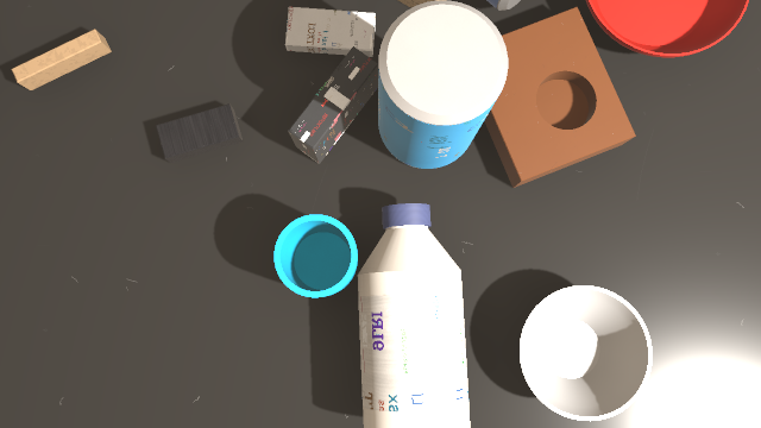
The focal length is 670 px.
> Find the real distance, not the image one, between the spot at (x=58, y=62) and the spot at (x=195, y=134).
10cm
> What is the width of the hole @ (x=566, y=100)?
4cm
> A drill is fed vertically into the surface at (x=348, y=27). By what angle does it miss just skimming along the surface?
90 degrees
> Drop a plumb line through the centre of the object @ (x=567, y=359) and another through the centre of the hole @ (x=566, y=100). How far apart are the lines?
16cm
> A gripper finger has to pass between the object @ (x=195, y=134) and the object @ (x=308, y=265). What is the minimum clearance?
7cm
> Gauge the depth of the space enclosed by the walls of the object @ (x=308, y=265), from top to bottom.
5cm
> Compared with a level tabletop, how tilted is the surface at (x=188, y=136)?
0 degrees
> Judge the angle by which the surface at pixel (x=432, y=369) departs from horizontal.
16 degrees
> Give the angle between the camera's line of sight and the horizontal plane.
83 degrees
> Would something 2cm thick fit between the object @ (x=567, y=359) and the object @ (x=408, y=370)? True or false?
true
